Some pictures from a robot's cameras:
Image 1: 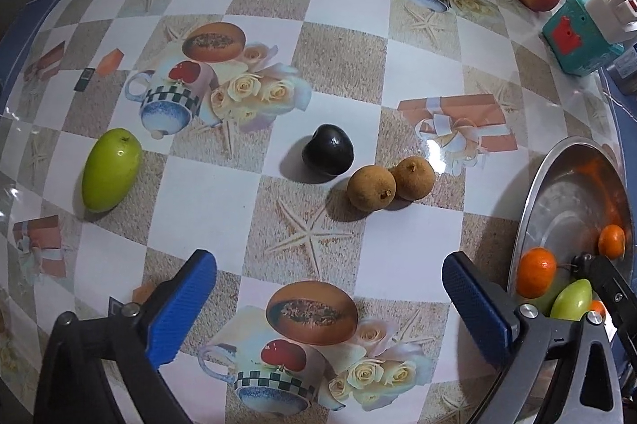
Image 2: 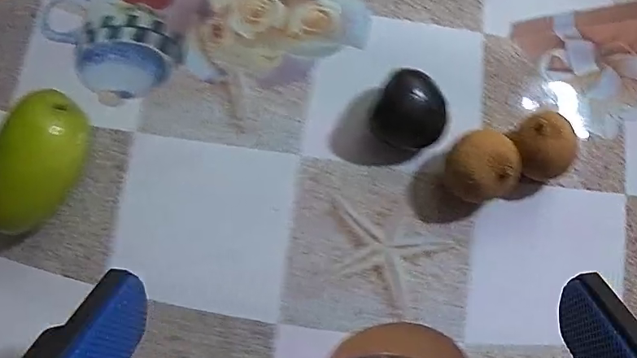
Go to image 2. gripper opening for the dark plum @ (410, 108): 0.027 m
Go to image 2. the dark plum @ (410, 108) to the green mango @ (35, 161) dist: 0.131 m
